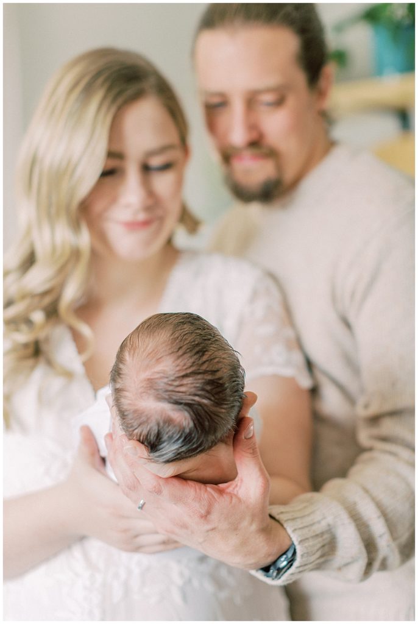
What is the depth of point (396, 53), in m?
1.268
